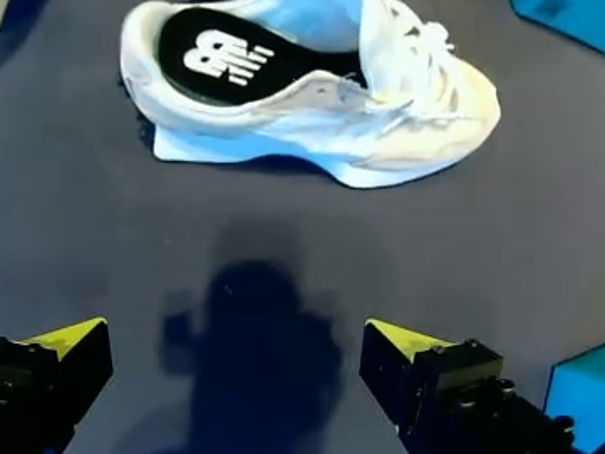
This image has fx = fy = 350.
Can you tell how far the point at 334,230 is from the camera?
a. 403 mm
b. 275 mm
b
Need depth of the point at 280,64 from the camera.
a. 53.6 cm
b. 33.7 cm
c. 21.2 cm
c
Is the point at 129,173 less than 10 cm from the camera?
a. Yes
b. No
b
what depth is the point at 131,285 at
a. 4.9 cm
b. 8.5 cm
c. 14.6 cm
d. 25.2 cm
d
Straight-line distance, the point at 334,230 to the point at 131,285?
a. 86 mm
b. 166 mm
b
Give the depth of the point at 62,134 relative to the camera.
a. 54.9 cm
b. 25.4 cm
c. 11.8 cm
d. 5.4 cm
b
